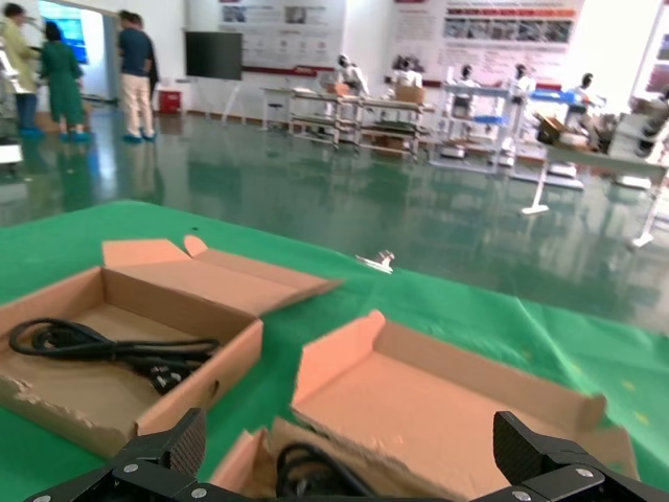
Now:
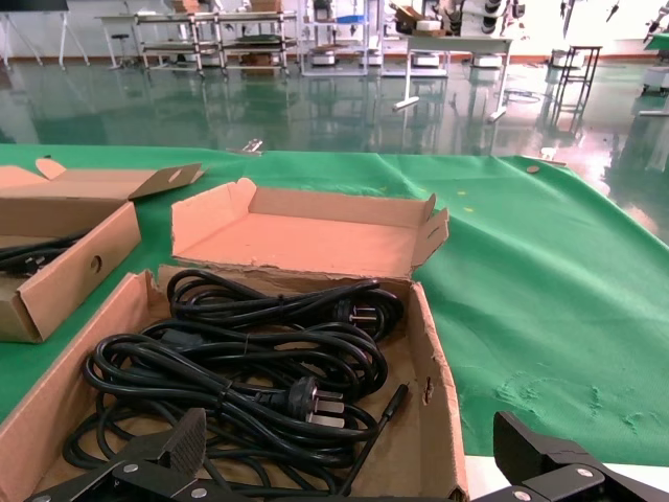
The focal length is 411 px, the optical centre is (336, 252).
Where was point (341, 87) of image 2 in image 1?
[465, 181]
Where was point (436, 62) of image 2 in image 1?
[572, 172]
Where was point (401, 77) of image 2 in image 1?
[532, 182]
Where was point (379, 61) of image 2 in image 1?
[510, 162]
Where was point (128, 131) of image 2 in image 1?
[260, 187]
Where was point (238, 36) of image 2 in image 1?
[377, 119]
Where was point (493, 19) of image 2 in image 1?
[651, 143]
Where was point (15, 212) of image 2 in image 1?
[155, 299]
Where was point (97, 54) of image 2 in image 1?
[253, 117]
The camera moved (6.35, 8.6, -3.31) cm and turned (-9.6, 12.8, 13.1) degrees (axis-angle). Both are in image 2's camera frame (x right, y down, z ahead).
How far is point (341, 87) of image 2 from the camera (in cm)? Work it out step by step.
Match in image 1: (465, 181)
Lens distortion: small
With the camera's turn undone = (465, 181) rotated by (9.6, -12.8, -13.1) degrees = (346, 94)
Shift in y = 94 - 87 = 7 px, too small to triangulate
Depth by eye ≈ 409.4 cm
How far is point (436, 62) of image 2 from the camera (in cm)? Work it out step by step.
Match in image 1: (572, 172)
Lens distortion: small
With the camera's turn undone = (572, 172) rotated by (9.6, -12.8, -13.1) degrees = (442, 68)
Shift in x = 442 - 436 = 6 px, too small to triangulate
Depth by eye ≈ 432.5 cm
